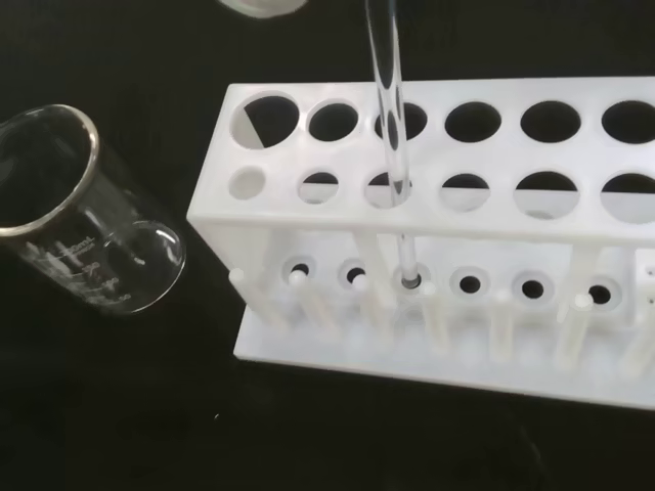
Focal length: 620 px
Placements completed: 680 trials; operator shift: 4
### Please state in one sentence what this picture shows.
The picture shows a white plastic test tube rack with a clear, slender glass piece standing in it, beside a glass beaker on a dark surface.

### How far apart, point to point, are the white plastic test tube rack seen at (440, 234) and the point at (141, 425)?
Roughly 18.1 cm in a straight line.

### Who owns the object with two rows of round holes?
The photo does not allow me to tell who owns it.

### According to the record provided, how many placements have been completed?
The record states that 680 trials have been completed.

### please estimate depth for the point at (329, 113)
That's 27.3 cm.

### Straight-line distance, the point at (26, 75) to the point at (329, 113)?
Close to 29.4 cm.

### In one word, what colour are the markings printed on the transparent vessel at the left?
White

